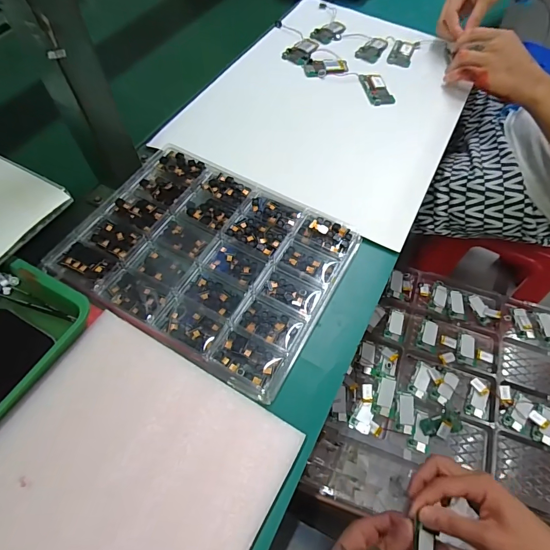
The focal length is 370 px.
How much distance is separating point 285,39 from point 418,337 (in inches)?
23.50

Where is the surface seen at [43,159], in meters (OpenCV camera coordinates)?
(-0.332, -0.165, 0.549)

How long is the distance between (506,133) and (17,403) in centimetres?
88.6

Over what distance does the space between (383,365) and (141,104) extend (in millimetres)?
608

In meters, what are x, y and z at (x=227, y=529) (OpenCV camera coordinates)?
(-0.035, 0.188, 0.273)

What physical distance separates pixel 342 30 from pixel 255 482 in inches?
28.11

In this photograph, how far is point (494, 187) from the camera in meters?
0.705

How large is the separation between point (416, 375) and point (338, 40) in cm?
61.7

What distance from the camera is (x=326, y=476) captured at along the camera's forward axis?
2.605 feet

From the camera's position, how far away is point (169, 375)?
32.4cm

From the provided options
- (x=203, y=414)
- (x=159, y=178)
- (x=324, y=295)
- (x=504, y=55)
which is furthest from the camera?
(x=504, y=55)

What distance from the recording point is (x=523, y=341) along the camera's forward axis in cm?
73.8

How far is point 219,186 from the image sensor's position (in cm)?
44.5

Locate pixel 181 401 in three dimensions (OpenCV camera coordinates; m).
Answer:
(-0.079, 0.107, 0.316)

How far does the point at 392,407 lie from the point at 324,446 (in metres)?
0.240

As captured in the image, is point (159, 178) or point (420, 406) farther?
point (420, 406)

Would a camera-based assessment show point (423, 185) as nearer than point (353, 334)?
No

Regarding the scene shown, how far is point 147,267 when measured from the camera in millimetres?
394

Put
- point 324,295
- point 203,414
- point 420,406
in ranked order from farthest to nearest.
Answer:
1. point 420,406
2. point 324,295
3. point 203,414

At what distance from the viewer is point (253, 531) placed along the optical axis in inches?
10.75

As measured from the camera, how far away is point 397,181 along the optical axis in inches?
19.47

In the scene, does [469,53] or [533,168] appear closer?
[469,53]

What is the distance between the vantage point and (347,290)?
39.9 cm
